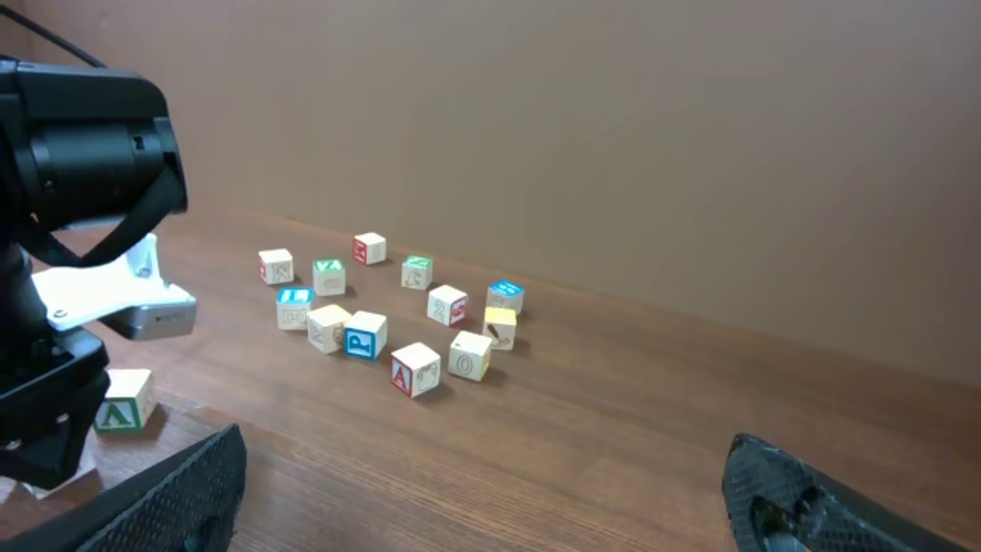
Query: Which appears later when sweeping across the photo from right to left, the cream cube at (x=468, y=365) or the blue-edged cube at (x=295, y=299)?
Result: the blue-edged cube
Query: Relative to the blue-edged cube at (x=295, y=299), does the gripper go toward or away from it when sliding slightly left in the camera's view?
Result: toward
